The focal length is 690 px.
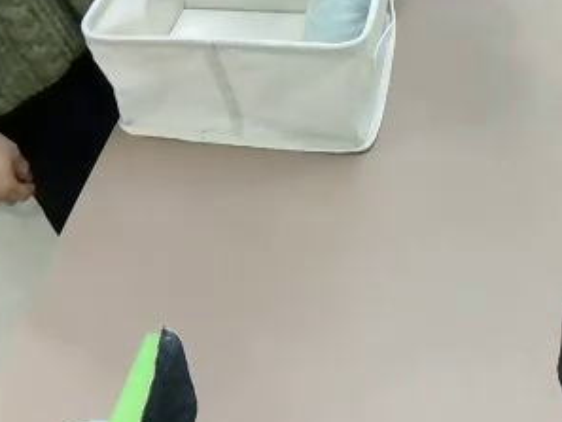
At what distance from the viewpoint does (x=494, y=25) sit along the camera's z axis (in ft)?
2.49

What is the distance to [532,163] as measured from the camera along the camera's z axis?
64.0 centimetres

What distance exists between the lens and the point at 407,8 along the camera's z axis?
2.593 feet

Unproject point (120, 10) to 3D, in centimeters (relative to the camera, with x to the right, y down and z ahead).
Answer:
(-17.0, -20.7, 68.3)

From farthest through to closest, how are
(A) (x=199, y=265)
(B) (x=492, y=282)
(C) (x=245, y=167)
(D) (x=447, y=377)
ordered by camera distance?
(C) (x=245, y=167) > (A) (x=199, y=265) > (B) (x=492, y=282) > (D) (x=447, y=377)

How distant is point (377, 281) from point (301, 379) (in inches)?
4.32

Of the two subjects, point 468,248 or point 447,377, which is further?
point 468,248

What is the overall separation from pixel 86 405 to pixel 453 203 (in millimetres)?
375

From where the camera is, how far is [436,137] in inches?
26.50

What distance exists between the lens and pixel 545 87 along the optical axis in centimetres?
69.3

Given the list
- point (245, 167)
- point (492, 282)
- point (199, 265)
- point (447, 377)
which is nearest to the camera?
point (447, 377)

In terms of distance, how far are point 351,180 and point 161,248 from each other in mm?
191

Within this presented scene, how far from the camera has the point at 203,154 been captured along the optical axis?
69.6cm

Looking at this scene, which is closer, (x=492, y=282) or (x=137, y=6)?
(x=492, y=282)

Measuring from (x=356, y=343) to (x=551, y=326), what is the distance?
165 millimetres

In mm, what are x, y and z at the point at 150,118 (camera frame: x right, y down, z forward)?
(-135, -94, 693)

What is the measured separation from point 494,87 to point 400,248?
0.738 feet

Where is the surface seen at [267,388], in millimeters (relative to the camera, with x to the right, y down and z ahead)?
(-11, 145, 548)

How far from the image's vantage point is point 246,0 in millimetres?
807

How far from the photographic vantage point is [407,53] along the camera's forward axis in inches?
29.39

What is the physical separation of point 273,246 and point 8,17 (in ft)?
1.25

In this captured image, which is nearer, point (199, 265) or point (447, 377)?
point (447, 377)

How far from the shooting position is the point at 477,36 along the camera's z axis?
74.7 centimetres
